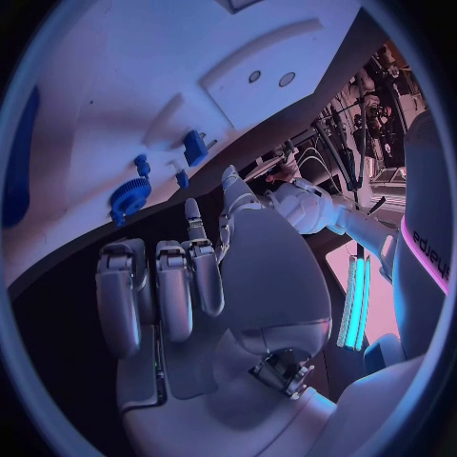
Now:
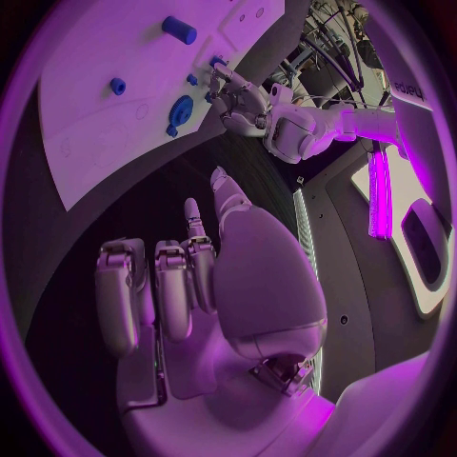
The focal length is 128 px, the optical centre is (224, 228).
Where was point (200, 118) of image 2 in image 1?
[169, 192]
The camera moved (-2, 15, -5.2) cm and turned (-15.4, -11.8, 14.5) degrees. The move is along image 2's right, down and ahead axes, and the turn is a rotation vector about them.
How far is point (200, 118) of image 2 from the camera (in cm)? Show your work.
In image 1: (169, 192)
Lens distortion: too large to triangulate
Estimated depth ≈ 32.7 cm
